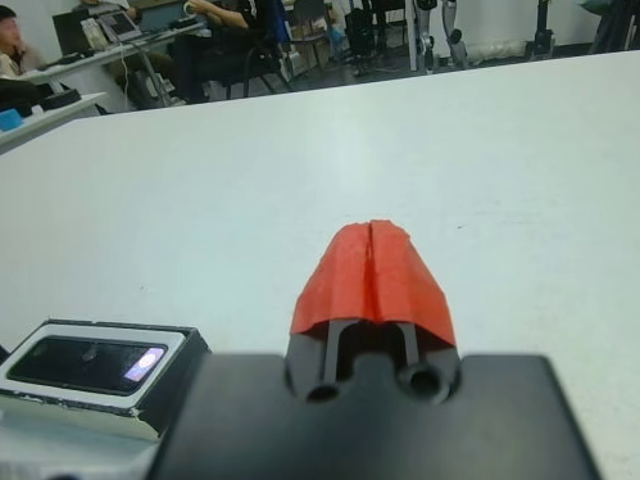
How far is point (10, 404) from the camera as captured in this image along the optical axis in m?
0.200

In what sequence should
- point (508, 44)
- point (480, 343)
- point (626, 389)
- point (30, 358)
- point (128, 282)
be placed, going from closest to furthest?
point (626, 389) → point (480, 343) → point (30, 358) → point (128, 282) → point (508, 44)

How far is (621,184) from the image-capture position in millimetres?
253

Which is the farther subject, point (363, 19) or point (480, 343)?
point (363, 19)

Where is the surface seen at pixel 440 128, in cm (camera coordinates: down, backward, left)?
(-12.2, -41.7, -13.3)

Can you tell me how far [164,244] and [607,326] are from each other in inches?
12.36

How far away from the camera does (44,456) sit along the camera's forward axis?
181mm

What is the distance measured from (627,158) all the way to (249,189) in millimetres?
331

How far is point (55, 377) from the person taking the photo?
196mm

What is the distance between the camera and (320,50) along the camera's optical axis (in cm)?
335.0

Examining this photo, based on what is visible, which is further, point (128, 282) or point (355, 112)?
point (355, 112)

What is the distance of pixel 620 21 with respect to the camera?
6.359ft

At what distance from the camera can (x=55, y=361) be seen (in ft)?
0.678

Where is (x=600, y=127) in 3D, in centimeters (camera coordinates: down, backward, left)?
(-10.6, -33.5, -26.1)

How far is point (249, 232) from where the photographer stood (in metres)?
0.317

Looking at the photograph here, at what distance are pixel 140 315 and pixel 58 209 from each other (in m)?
0.288

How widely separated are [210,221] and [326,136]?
19.3 cm
